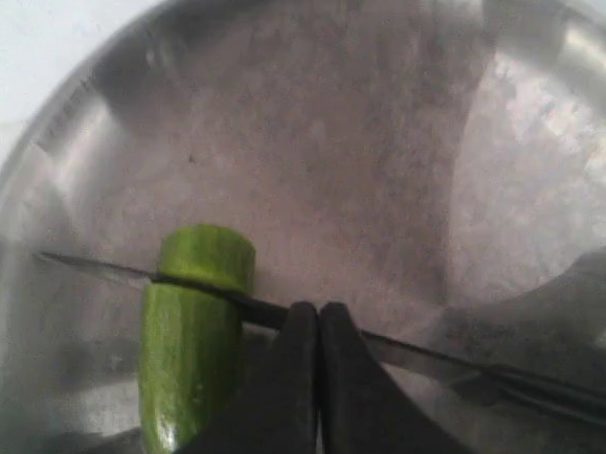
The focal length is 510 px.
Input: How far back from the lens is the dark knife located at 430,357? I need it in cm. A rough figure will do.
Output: 15 cm
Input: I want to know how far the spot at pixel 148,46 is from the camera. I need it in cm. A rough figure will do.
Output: 16 cm
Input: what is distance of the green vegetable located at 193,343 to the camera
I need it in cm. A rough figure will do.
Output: 12 cm
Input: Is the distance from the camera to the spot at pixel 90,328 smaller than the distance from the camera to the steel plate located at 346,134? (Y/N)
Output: Y
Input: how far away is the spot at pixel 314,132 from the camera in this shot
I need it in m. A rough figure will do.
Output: 0.17 m
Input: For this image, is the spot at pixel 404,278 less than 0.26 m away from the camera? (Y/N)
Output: Y
